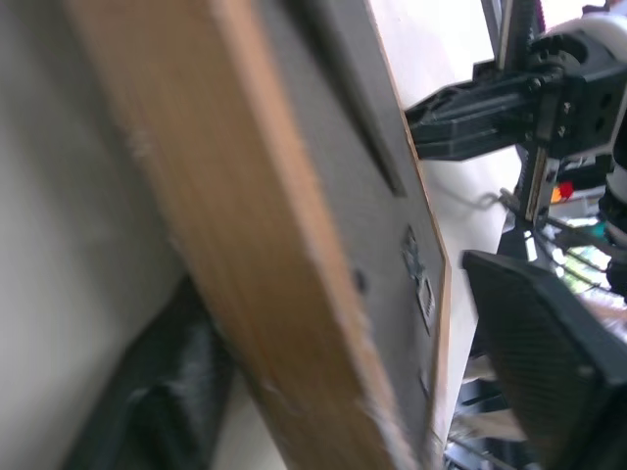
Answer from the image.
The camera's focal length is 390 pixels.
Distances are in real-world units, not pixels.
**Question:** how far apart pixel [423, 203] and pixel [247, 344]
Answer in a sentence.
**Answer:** It comes to 3.8 in.

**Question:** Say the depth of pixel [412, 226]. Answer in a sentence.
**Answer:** I'd say 5.0 in.

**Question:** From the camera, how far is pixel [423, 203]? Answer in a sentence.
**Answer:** It's roughly 5.5 in from the lens.

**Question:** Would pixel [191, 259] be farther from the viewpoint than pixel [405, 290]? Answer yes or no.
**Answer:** no

